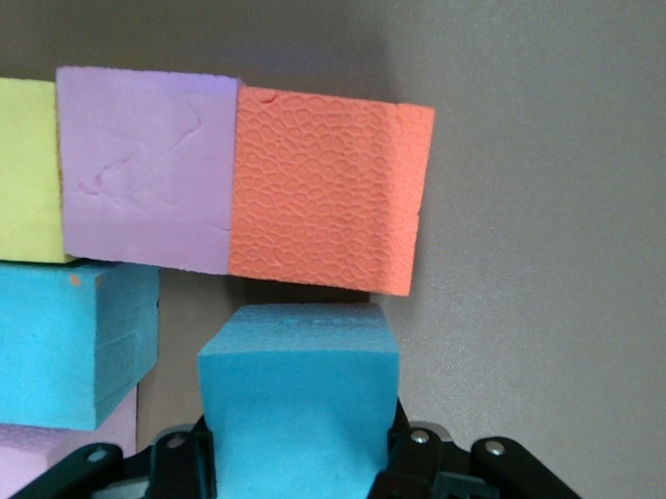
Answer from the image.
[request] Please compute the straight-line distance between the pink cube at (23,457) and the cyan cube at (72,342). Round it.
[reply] I get 5 centimeters.
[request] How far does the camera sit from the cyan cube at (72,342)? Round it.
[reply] Approximately 14 centimeters.
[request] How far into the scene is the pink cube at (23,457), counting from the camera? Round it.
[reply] 15 centimeters.
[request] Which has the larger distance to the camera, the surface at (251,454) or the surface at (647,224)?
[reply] The surface at (647,224).
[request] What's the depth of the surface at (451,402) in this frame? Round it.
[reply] 20 centimeters, roughly.
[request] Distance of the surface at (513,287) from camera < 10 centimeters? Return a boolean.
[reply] False
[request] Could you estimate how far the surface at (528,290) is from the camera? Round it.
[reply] Its depth is about 18 centimeters.
